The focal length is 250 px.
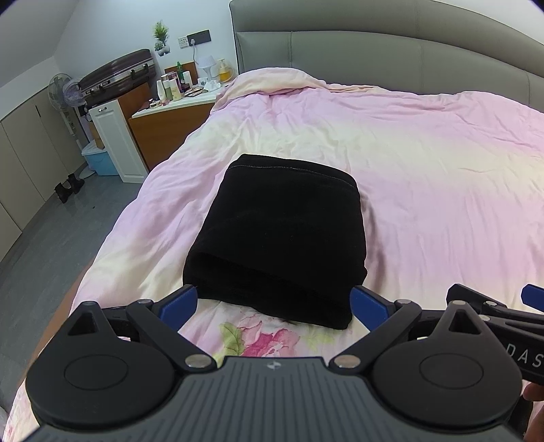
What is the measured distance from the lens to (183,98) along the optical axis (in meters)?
1.396

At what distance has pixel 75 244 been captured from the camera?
4.900ft

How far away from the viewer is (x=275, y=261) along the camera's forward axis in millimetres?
331

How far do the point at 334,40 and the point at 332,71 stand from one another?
0.180 metres

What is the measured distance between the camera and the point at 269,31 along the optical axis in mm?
1107

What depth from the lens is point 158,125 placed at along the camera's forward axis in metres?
1.446

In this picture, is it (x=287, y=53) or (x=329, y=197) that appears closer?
(x=329, y=197)

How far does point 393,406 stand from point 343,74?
1.354 meters

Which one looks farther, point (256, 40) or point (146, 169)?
point (146, 169)

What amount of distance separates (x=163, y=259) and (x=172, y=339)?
42.6 cm

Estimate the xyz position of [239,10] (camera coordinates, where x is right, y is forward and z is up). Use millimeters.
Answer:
(-212, 1063, 1258)

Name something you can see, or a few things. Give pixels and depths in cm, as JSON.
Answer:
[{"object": "suitcase", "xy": [119, 71], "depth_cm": 125.4}, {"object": "pink duvet", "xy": [425, 163], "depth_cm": 54.1}]

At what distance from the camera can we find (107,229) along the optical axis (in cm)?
154.6

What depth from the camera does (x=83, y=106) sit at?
1.621 meters

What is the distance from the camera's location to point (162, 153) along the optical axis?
1606 millimetres

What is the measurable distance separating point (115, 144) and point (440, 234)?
2.122 meters

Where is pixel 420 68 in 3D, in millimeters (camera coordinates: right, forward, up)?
(724, 915, 779)

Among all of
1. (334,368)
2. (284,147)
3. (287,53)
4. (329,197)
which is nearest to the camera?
(334,368)
